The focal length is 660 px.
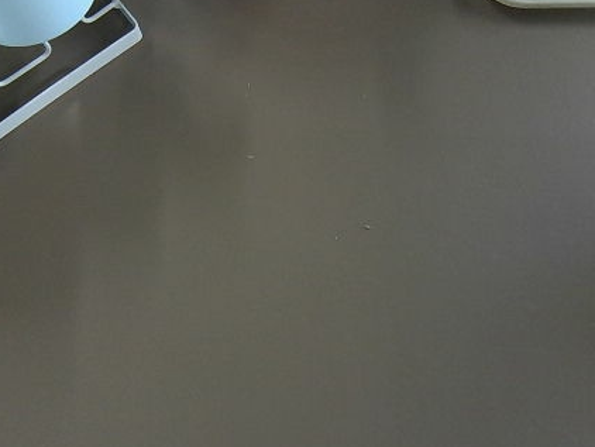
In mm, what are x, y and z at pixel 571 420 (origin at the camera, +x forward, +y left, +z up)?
(397, -166, -119)

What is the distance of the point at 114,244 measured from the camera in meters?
0.42

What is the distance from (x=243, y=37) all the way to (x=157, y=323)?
0.20m

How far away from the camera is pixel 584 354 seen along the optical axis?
0.41m

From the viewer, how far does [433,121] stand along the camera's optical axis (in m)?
0.44

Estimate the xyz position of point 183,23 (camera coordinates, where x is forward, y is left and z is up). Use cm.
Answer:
(45.8, 8.0, 14.1)

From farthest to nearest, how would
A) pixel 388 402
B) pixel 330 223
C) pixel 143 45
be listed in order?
pixel 143 45, pixel 330 223, pixel 388 402

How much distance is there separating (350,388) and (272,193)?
0.13 meters

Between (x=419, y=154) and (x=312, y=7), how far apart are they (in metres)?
0.13

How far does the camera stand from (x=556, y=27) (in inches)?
18.17

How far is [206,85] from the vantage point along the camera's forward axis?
1.466 ft

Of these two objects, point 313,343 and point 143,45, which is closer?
point 313,343

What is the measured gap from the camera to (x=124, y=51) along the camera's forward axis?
45.2 cm

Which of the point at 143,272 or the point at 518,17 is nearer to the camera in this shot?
the point at 143,272

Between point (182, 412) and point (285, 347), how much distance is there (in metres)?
0.07

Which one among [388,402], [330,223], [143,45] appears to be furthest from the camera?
[143,45]

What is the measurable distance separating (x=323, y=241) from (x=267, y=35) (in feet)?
0.50

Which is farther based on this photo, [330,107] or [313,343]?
[330,107]

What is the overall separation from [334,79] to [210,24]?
96 millimetres

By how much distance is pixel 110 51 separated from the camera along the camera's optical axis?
44.5 centimetres

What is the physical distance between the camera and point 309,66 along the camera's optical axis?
451 mm

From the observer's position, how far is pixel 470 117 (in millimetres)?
444

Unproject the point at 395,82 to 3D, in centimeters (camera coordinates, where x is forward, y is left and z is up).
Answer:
(44.9, -6.7, 9.7)
